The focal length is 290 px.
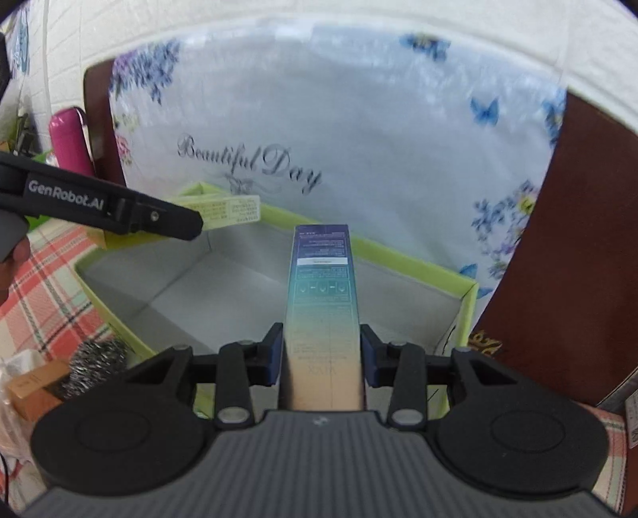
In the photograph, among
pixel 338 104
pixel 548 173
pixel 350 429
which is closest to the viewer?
pixel 350 429

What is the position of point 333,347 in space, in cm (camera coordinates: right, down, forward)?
(0.6, 3.7, 11.7)

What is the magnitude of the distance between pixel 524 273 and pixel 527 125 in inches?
4.19

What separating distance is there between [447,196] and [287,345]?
0.14 meters

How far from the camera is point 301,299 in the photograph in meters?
0.14

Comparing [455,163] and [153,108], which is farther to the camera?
[153,108]

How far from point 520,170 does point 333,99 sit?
0.437 ft

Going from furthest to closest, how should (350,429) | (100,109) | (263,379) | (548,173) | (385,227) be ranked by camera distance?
1. (100,109)
2. (385,227)
3. (548,173)
4. (263,379)
5. (350,429)

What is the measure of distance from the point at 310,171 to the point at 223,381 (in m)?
0.18

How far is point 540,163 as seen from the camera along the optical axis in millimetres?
140

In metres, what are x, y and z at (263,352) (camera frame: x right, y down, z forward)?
(-0.019, 0.032, 0.097)

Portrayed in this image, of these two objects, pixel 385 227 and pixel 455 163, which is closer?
pixel 455 163

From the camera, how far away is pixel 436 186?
0.18 metres

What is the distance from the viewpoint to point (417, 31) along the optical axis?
0.14 metres

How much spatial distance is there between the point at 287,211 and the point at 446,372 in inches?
7.74

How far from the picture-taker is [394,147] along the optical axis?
184 millimetres

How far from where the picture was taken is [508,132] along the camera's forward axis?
0.14m

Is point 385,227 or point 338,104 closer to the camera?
point 338,104

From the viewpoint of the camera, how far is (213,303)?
27.8cm

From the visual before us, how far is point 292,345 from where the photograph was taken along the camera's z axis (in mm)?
119

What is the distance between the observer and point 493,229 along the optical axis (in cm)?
17.8

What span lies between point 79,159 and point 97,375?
1.318ft

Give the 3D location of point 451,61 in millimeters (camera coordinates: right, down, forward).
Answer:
(79, -117, 136)
